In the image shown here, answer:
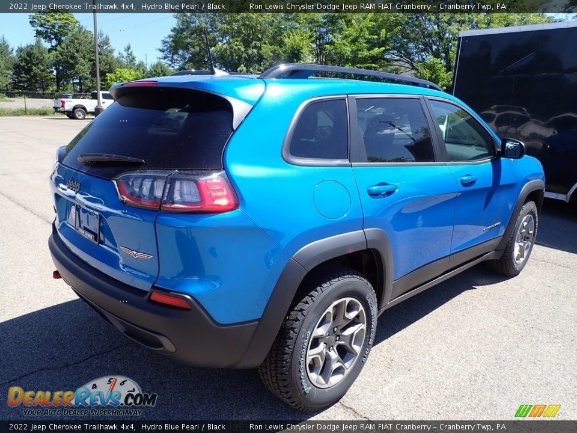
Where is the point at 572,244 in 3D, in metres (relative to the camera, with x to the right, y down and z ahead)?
(3.68, 0.36, 5.74)

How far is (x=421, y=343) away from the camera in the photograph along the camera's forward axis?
3191mm

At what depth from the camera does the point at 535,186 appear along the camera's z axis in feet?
14.3

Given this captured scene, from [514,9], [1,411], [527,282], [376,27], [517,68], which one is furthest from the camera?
[376,27]

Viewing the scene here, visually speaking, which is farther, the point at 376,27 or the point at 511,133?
the point at 376,27

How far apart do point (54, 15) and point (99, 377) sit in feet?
232

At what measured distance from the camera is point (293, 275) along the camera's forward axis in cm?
213

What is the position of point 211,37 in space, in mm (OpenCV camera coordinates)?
(-7452, -17252, 42781)

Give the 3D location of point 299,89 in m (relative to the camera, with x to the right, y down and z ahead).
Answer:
(0.06, -0.68, 2.36)

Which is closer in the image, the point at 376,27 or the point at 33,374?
the point at 33,374

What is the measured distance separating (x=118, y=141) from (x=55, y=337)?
1603 millimetres

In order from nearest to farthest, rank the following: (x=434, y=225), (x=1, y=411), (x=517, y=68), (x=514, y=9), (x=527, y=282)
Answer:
(x=1, y=411)
(x=434, y=225)
(x=527, y=282)
(x=517, y=68)
(x=514, y=9)

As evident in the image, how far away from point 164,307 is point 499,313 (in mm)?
2918

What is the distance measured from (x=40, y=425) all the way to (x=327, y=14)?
32187 mm

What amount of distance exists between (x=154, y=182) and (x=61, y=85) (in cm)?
6533

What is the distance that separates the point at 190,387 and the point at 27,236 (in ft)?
12.0

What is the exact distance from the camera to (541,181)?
4504mm

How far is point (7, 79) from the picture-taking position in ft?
180

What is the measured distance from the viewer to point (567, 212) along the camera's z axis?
7645 mm

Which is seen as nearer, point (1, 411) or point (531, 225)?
point (1, 411)

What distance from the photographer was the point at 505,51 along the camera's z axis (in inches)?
281

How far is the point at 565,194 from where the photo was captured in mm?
6730

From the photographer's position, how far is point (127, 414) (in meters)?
2.42
